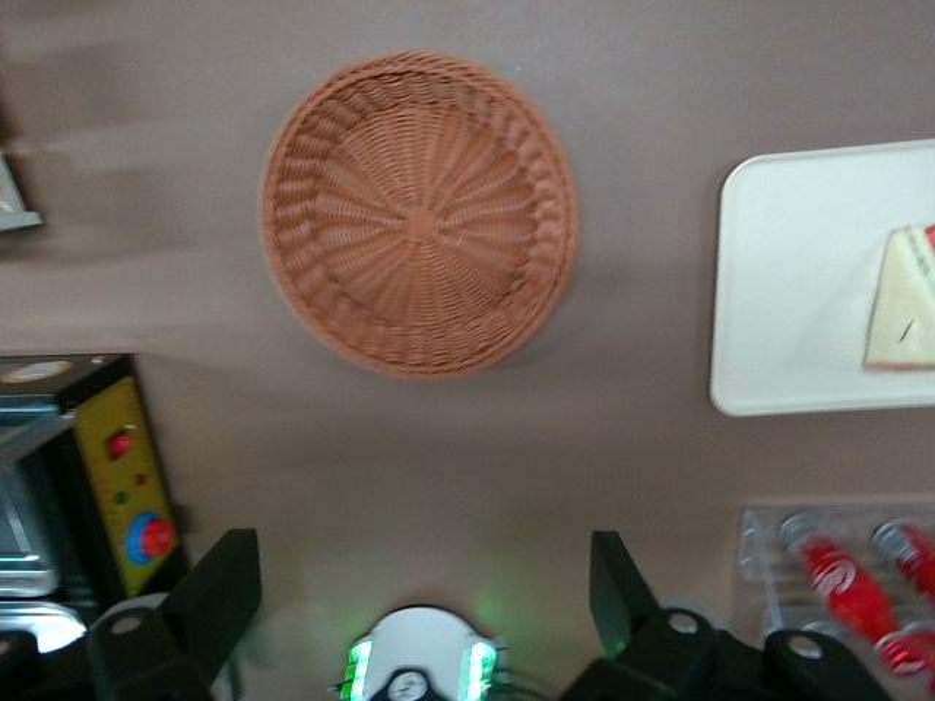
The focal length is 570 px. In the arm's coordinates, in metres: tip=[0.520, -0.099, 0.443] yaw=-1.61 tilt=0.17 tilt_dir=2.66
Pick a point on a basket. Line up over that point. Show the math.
Basket: pixel (418, 212)
Where the gripper would land: (488, 274)
Offset right in the picture ≈ -0.067 m
Offset up in the picture ≈ 0.061 m
Picture right, in the arm's axes = (cos(yaw), sin(yaw)) = (cos(-1.61), sin(-1.61)) = (-0.039, -0.999)
Picture up, in the arm's axes = (-sin(yaw), cos(yaw)) = (0.999, -0.039)
Move = offset right · picture right + offset up · picture up = -0.067 · (-0.039, -0.999) + 0.061 · (0.999, -0.039) = (0.064, 0.065) m
Target = tip + move = (0.520, -0.099) + (0.064, 0.065) = (0.584, -0.034) m
Distance to move = √(0.064² + 0.065²) = 0.091 m
Lined up before the move (within 0.02 m)? 0.091 ≥ 0.02, so no
